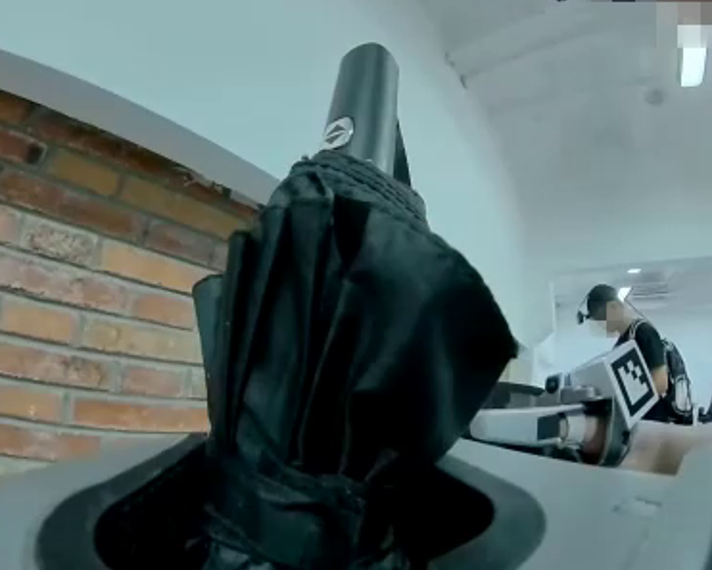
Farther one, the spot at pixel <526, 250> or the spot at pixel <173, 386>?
The spot at pixel <526, 250>
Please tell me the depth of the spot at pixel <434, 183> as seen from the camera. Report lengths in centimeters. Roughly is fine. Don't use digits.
Ninety-four centimetres
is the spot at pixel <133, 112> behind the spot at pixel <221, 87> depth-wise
No
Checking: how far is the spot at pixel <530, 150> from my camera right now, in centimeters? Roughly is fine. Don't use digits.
Two hundred forty-one centimetres
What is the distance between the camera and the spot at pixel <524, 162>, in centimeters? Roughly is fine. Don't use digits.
Two hundred fifty-nine centimetres
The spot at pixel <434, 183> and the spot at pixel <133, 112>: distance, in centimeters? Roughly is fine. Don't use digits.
Eighty-seven centimetres
